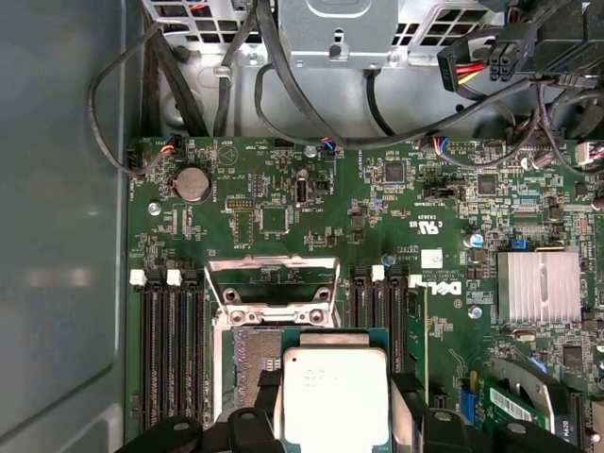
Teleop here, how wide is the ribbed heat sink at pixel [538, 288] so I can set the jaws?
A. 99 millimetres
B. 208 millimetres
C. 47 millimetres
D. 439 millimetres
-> C.
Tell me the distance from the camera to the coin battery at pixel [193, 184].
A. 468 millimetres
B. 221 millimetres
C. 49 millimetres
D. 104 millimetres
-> B.
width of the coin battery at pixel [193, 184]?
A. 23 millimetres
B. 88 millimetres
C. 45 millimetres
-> A.
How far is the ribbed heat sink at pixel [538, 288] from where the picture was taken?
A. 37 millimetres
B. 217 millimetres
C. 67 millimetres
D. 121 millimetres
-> B.
